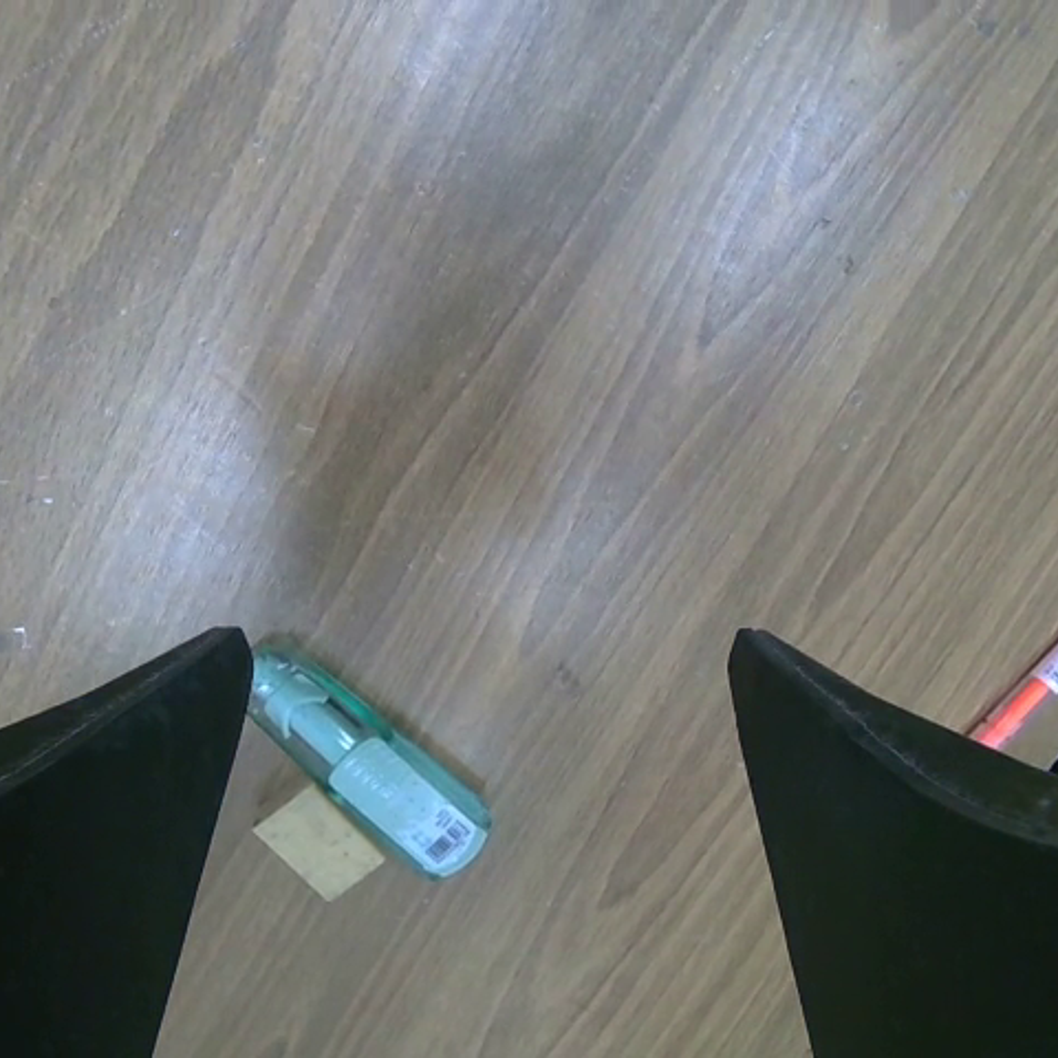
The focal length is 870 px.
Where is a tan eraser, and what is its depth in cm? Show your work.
Pixel: (320, 849)
Edges: (293, 870), (345, 818)
Size in the image = √((345 - 293)² + (870 - 818)²) = 74 px
Actual size ≈ 2.1 cm
Distance = focal length × actual size / size in the image = 870 × 2.1 / 74 = 24.7 cm
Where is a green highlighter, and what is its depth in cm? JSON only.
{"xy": [366, 761], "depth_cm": 23.5}
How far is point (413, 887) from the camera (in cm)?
26.3
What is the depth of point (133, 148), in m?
0.20
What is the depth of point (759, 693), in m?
0.13
